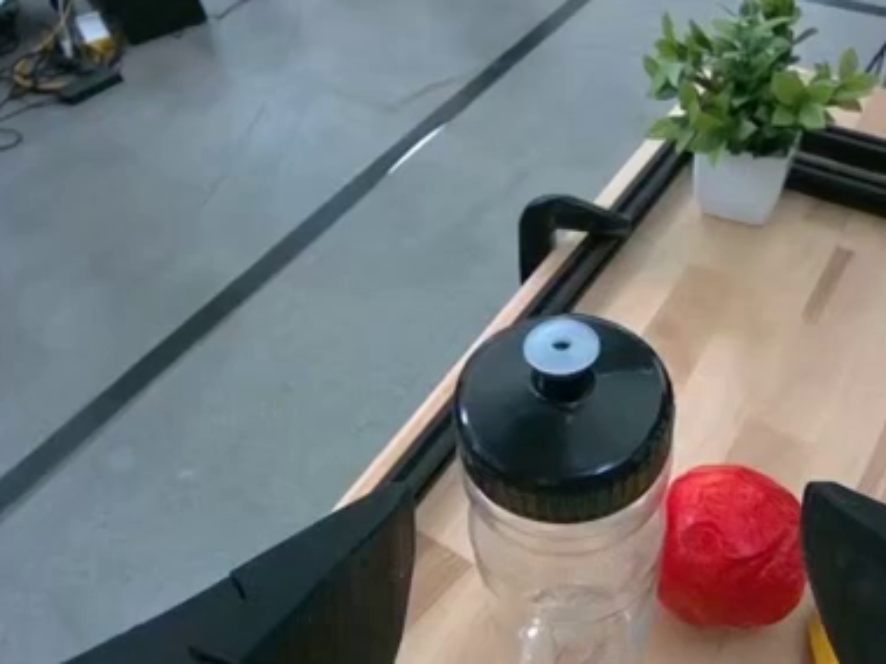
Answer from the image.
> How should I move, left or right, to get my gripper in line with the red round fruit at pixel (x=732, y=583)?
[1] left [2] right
[2]
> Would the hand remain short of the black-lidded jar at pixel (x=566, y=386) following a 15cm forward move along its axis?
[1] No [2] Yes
[1]
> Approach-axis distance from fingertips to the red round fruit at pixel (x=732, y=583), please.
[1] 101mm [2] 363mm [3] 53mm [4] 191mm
[4]
